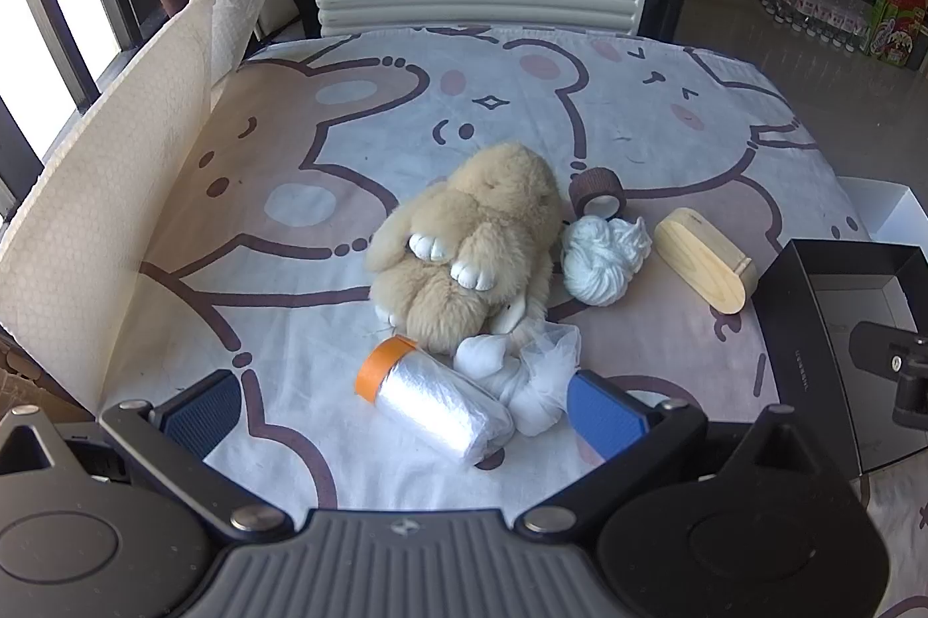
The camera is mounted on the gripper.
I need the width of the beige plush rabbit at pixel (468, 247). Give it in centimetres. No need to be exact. around 12 cm
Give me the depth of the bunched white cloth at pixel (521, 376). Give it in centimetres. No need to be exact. around 28 cm
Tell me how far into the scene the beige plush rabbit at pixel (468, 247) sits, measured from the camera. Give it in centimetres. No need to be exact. around 30 cm
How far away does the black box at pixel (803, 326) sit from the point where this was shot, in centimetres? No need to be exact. around 26 cm
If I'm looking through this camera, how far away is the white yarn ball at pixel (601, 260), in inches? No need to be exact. around 12 in
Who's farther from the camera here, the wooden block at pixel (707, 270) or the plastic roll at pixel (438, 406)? the wooden block
